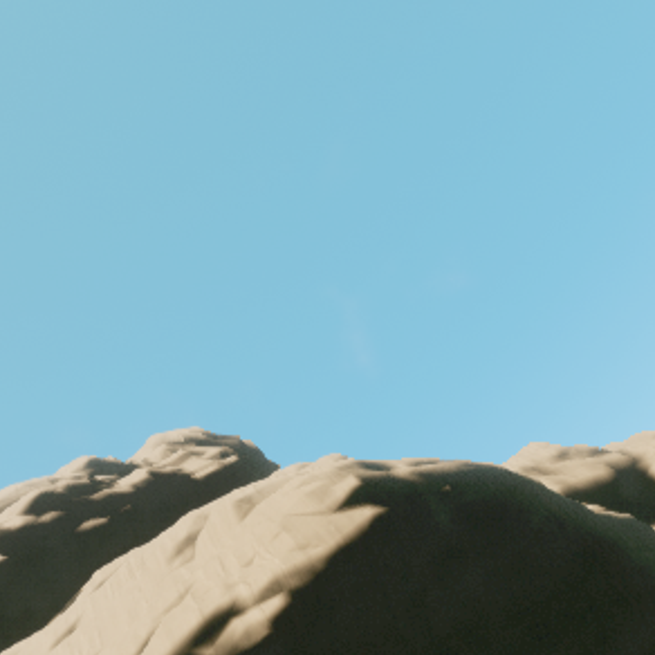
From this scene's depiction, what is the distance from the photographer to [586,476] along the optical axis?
235ft

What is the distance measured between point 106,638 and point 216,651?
10.7 meters

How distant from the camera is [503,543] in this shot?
3844cm

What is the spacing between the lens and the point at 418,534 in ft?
121

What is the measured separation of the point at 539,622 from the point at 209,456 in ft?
127

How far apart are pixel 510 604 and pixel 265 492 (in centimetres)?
1532

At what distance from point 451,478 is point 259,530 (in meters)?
12.0

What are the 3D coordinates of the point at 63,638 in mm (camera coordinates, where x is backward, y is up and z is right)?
(-40965, -17357, -14116)

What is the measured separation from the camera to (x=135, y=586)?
134 ft

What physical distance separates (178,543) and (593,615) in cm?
2362

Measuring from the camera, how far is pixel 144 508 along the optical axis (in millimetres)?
58815

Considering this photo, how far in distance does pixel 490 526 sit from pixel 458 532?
1.84 metres

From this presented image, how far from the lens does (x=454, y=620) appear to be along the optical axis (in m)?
34.6

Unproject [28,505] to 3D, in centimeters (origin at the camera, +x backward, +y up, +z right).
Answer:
(-5768, -1387, -2163)

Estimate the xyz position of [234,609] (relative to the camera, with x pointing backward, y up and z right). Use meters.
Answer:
(-31.47, -12.51, -3.95)

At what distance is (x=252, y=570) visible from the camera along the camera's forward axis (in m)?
33.7

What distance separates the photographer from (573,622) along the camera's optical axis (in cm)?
3379

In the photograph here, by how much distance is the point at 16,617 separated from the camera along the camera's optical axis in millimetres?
49101
